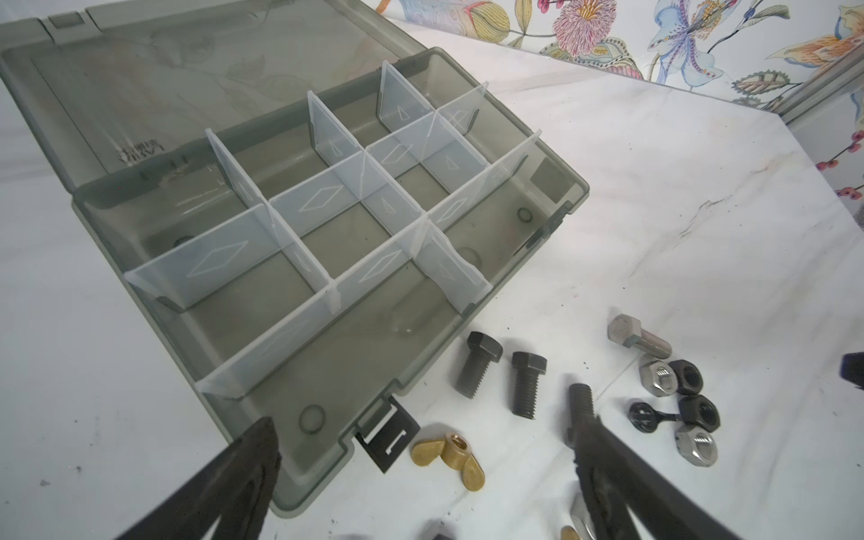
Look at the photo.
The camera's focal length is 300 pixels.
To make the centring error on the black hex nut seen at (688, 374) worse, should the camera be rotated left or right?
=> Left.
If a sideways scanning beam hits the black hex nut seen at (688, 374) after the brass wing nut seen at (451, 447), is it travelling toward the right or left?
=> Right.
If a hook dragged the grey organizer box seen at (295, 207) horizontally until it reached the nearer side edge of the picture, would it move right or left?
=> Left.
